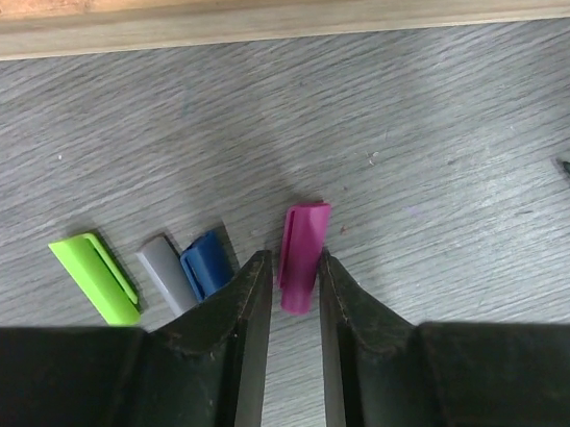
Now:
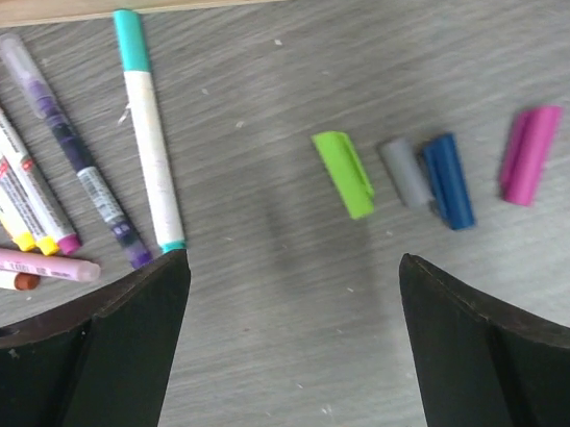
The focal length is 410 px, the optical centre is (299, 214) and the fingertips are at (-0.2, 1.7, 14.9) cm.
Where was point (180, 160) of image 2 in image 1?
out of view
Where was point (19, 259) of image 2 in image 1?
out of view
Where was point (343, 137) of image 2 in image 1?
[88, 240]
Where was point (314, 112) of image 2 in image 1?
[53, 206]
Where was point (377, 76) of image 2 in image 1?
[121, 161]
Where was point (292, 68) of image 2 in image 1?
[15, 151]
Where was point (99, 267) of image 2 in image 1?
out of view
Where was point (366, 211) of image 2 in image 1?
[127, 318]
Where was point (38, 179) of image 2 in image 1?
out of view
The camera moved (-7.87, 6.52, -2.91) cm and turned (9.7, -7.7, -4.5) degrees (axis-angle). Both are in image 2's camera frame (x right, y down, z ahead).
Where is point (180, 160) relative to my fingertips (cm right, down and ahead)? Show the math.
Same point in image 1: out of view, so can't triangulate
Estimated depth ≈ 20.8 cm
Right of the camera = (x − centre x) × depth / focal length = (180 − 299) × 20.8 / 410 = -6.0 cm
Down from the camera = (y − centre y) × depth / focal length = (160 − 214) × 20.8 / 410 = -2.7 cm
Offset = (right, down, depth) − fingertips = (-6.0, -2.7, 20.8) − (-0.2, 1.7, 14.9) = (-5.8, -4.4, 5.9) cm
Between the fingers? no
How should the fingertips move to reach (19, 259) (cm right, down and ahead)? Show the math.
Same point in image 1: out of view, so can't triangulate
Estimated depth ≈ 22.0 cm
Right of the camera ≈ -15.2 cm
Down from the camera ≈ 2.5 cm
Offset = (right, down, depth) − fingertips = (-15.2, 2.5, 22.0) − (-0.2, 1.7, 14.9) = (-15.0, 0.8, 7.1) cm
Between the fingers? no
